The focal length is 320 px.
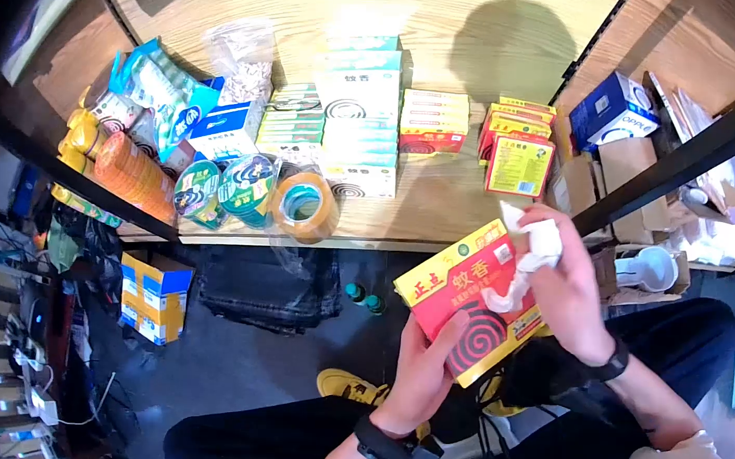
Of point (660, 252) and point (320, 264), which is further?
point (320, 264)

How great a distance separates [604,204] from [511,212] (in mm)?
217

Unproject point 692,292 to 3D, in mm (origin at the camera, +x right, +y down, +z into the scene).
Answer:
(1066, 174, 639)

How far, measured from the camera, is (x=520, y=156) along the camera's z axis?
615 millimetres

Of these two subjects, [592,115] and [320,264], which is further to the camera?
[320,264]

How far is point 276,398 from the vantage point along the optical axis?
63.4cm

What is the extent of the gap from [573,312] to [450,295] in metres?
0.122

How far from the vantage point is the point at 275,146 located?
615 millimetres

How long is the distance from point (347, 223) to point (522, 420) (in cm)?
64.9

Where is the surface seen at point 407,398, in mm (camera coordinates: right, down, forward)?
(33, 165, 282)

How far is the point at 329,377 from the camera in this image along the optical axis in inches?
26.37

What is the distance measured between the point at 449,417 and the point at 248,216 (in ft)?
2.033

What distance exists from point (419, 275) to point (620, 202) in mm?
302

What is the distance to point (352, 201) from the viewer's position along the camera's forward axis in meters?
0.701

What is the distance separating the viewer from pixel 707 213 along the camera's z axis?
1.206ft

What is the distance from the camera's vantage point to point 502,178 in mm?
649

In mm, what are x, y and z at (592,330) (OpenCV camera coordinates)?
(197, 88, 223)

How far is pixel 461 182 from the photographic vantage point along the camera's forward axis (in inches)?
27.28

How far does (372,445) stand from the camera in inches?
10.66

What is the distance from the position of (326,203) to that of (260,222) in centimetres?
15.8

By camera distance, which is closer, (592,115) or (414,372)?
(414,372)
